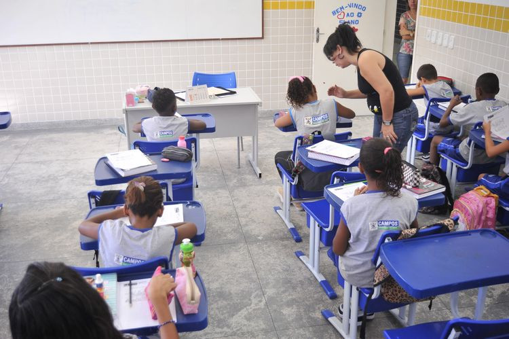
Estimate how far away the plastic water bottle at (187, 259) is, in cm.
214.6
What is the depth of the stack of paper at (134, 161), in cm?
343.9
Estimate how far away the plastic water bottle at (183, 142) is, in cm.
385.9
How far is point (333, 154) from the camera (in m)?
3.676
